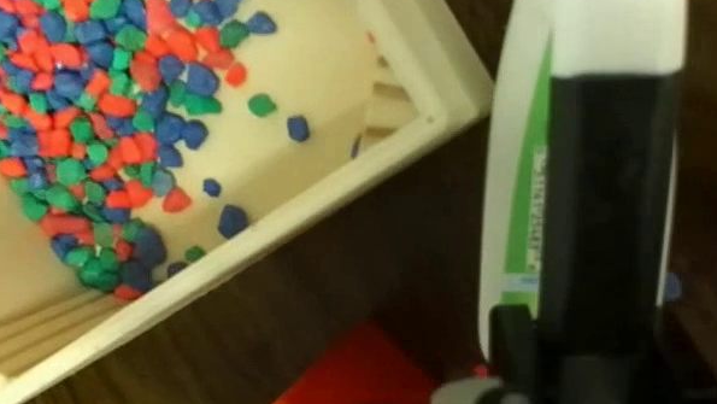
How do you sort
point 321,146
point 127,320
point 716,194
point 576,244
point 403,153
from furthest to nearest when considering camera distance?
point 321,146 → point 716,194 → point 127,320 → point 403,153 → point 576,244

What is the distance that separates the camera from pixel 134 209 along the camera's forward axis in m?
0.244

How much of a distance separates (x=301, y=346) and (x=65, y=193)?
0.075 m

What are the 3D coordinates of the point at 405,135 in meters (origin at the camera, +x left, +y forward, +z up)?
(-0.008, 0.155, 0.011)

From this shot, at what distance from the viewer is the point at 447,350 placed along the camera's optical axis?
230mm

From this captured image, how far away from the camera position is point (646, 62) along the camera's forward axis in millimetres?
125

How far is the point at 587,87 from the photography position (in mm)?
126

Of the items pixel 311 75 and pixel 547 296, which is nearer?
pixel 547 296

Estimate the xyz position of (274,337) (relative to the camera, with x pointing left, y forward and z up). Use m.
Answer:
(0.023, 0.245, -0.037)

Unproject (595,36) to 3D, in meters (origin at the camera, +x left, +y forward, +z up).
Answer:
(-0.034, 0.125, 0.023)

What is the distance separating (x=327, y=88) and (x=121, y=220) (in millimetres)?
68

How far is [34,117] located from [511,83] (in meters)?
0.128

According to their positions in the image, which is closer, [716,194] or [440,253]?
[716,194]

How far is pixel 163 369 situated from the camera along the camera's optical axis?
257mm

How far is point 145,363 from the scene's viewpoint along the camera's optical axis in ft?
0.849

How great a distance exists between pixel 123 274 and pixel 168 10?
7.2cm

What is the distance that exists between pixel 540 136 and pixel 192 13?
3.84 inches

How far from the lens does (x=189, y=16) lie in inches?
8.80

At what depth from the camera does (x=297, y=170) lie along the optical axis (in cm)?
22.7

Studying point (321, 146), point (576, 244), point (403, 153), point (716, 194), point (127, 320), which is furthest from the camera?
point (321, 146)

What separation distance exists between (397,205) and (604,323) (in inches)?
3.71

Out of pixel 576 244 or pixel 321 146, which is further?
pixel 321 146

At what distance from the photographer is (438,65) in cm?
16.6
